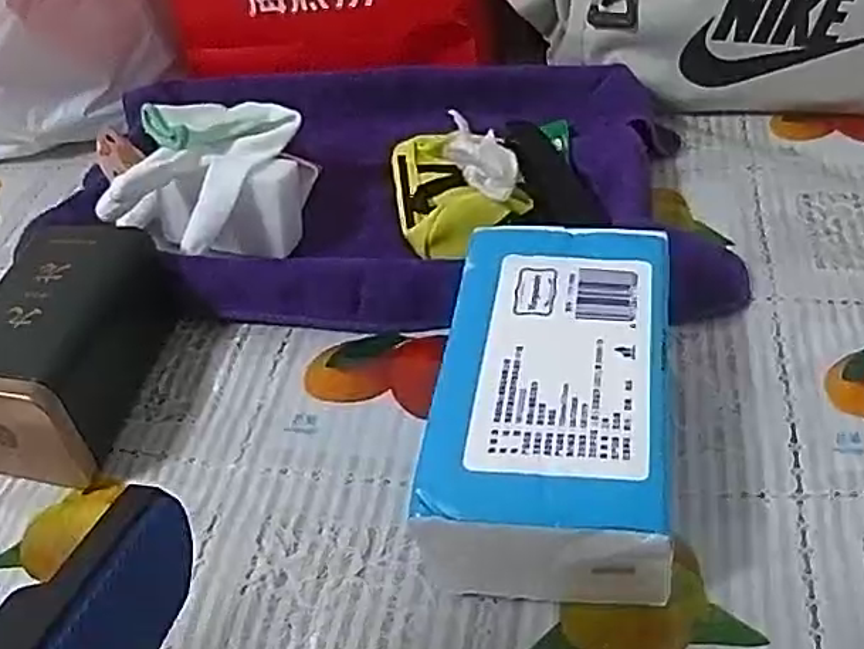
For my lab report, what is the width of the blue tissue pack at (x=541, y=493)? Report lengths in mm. 88
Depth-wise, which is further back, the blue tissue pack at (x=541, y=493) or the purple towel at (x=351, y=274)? purple towel
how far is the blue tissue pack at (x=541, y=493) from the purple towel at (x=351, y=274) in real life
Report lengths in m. 0.178
